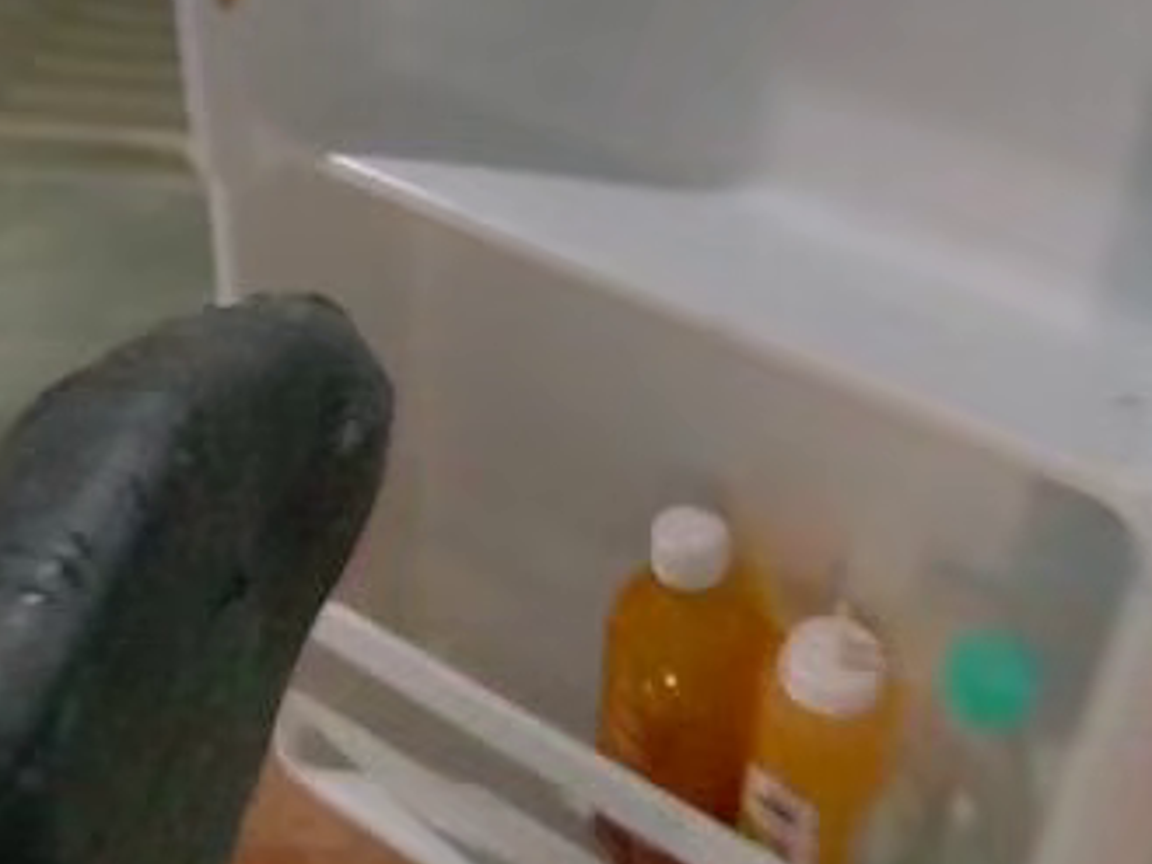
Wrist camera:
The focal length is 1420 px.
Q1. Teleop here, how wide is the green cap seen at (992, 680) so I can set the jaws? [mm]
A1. 32

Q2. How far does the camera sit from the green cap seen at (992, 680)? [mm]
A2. 472

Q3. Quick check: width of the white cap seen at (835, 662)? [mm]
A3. 39

